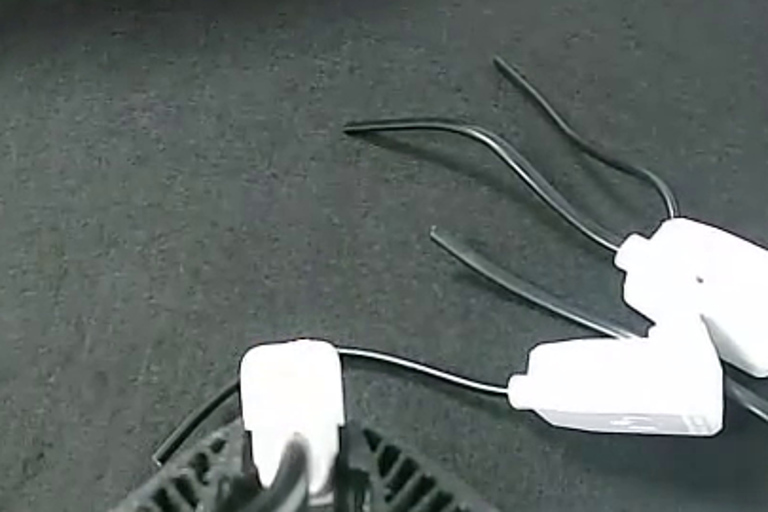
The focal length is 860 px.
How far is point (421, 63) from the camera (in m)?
0.35
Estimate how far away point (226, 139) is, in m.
0.35
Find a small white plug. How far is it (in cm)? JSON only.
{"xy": [658, 384], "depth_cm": 23.6}
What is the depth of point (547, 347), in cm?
25.6
